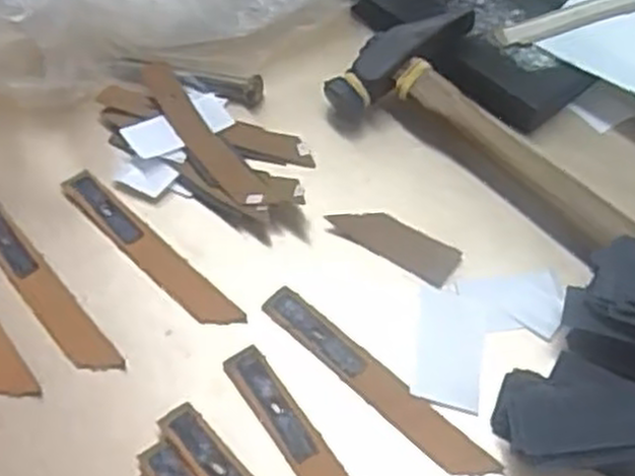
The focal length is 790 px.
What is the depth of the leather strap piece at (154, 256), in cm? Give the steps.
Edges: (69, 178), (229, 324)
Physical span ~ 10.6 cm
Apparent span = sqrt((229 - 69)**2 + (324 - 178)**2) = 217 px
Distance from the camera = focal length * physical span / apparent span = 790 * 10.6 / 217 = 38.6 cm
